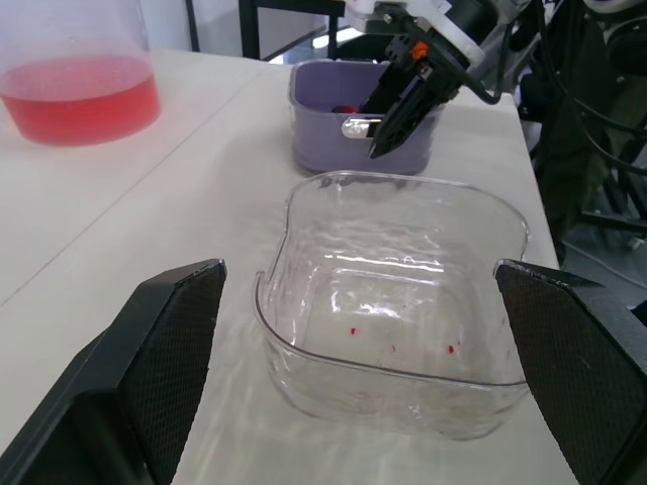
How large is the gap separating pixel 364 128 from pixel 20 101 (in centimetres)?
36.2

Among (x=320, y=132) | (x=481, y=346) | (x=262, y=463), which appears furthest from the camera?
(x=320, y=132)

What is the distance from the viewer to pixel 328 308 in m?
0.278

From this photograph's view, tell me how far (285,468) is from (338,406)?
0.131ft

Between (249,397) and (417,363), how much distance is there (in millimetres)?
104

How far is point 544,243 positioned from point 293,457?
27.6 centimetres

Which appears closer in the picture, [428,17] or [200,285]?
[200,285]

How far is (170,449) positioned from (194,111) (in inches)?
20.45

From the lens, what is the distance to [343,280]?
30.0 cm

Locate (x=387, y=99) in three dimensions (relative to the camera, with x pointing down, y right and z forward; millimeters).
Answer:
(-127, 55, 350)

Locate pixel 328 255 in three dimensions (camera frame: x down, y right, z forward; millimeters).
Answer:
(9, 2, 318)

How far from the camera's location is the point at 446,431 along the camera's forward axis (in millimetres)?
213

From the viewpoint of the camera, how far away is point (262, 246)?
1.064 ft

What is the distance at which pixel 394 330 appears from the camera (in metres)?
0.267

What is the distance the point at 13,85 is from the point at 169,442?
0.486 m

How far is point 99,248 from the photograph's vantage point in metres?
0.316

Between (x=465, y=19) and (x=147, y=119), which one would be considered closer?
(x=465, y=19)

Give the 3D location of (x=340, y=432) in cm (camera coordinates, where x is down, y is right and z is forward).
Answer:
(10.2, 0.8, 21.4)

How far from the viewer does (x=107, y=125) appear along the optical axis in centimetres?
43.5

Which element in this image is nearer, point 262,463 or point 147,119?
point 262,463

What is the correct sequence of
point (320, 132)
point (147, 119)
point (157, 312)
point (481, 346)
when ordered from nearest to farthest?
1. point (157, 312)
2. point (481, 346)
3. point (320, 132)
4. point (147, 119)

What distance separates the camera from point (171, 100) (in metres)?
0.546

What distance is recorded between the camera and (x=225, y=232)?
0.335m
